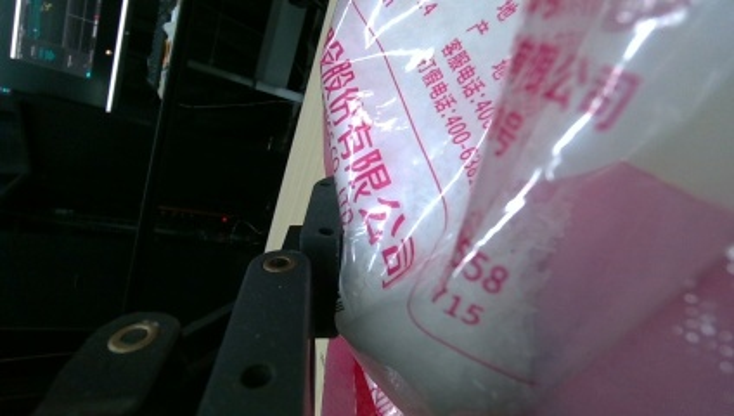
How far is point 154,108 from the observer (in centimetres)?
168.8

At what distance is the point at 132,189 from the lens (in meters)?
1.913

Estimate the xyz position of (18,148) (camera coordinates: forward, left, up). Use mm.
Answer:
(1715, 1603, 277)

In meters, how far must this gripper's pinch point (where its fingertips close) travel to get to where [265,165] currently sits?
1.797

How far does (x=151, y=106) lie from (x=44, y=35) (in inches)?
16.54

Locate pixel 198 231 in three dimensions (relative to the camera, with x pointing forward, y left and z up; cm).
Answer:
(180.7, 81.3, -11.0)

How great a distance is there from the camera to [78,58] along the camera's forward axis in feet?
4.627

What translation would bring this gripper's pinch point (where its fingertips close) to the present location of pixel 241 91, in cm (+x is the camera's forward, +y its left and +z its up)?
(157.5, 57.4, 53.0)

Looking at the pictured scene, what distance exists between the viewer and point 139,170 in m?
1.880

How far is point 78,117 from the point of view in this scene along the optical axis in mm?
1676

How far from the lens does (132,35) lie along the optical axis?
150.1 cm

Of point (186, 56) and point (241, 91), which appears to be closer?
point (186, 56)

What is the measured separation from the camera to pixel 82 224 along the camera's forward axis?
1.770 m

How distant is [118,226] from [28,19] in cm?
90.5

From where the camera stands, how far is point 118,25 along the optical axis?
1.409m

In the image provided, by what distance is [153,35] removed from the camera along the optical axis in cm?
150.1

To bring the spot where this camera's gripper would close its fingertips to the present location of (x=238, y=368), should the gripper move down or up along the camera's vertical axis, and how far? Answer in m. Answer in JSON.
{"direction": "down", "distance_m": 0.018}

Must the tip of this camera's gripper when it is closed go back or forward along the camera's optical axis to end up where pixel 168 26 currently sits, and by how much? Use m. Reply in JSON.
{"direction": "forward", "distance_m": 1.095}

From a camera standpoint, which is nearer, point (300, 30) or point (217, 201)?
point (300, 30)

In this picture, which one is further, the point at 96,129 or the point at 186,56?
the point at 96,129

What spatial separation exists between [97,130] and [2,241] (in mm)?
604

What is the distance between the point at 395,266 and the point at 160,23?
1665 millimetres

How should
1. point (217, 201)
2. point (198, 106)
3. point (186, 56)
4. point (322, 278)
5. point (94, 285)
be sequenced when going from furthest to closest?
point (217, 201), point (198, 106), point (94, 285), point (186, 56), point (322, 278)

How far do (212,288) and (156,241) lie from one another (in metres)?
0.291

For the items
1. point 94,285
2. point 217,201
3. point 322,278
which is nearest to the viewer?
point 322,278

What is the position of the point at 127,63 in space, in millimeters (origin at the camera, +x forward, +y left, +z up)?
(1549, 997, 603)

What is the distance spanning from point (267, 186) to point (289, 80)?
544 mm
